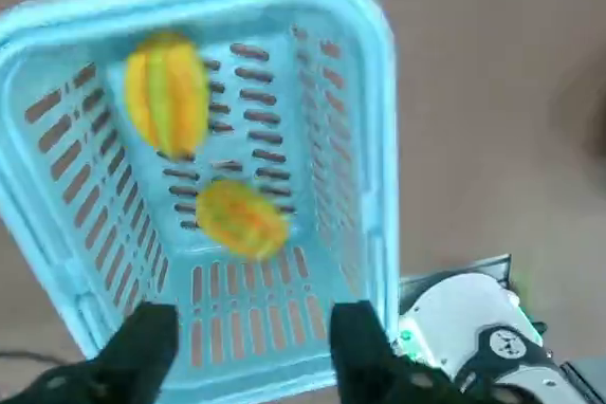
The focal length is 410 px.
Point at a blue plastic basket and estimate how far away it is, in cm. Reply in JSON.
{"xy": [365, 73], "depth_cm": 22.7}
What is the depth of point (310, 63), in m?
0.34
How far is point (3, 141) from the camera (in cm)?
22.4
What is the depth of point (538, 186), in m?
0.52
